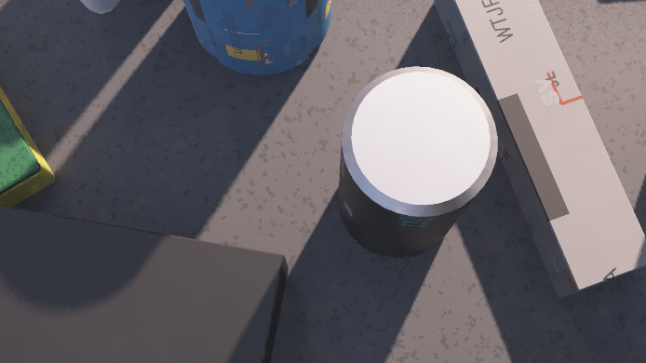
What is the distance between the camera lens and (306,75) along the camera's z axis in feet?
1.54

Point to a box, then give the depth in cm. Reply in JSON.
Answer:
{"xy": [541, 127], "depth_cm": 42.3}

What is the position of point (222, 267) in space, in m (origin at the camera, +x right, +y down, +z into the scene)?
(-0.049, 0.042, 0.393)

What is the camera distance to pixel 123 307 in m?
0.39

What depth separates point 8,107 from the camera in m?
0.45

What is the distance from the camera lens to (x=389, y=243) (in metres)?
0.40

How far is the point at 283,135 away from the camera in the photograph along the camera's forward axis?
1.511ft

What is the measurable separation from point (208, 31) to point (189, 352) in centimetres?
16.5

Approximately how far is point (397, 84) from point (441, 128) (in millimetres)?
27

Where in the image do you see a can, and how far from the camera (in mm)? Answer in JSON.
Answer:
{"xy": [412, 159], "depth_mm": 330}

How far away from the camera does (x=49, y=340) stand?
38.5 cm

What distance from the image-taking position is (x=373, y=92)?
0.34m

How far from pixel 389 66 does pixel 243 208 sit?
4.70 inches

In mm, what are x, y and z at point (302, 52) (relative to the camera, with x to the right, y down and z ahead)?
(-12, -72, 451)

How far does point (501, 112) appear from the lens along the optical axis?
1.397 feet
